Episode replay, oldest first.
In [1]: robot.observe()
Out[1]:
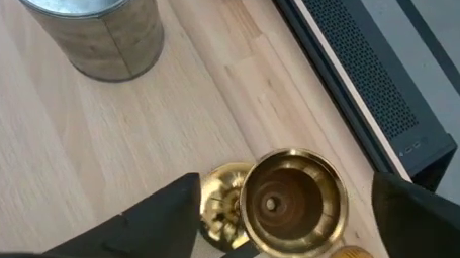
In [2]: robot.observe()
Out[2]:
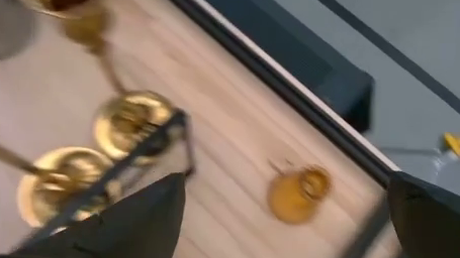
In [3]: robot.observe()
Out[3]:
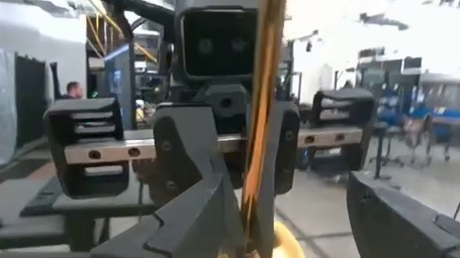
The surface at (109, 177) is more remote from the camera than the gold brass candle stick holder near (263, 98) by 4.1in.
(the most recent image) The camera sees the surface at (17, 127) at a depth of 193.6in.
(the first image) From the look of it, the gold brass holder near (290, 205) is 4.0in from the camera.
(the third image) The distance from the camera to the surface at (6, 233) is 40.6in.
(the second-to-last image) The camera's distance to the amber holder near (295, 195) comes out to 14.3in.
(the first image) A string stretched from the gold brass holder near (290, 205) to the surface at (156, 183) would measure 6.5in.
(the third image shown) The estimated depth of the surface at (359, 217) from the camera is 3.6in.
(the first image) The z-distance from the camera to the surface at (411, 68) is 55.5in.
